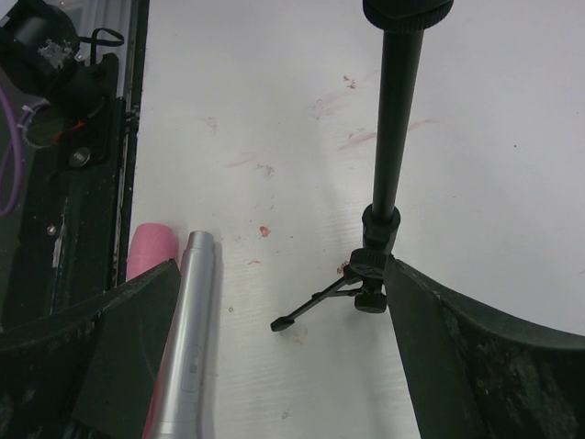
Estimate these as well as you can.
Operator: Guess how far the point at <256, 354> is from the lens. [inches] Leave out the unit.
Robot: 13.0
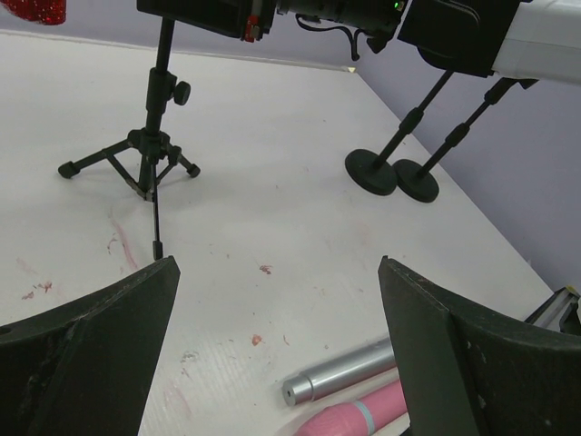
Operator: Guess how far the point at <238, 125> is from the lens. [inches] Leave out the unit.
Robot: 23.8
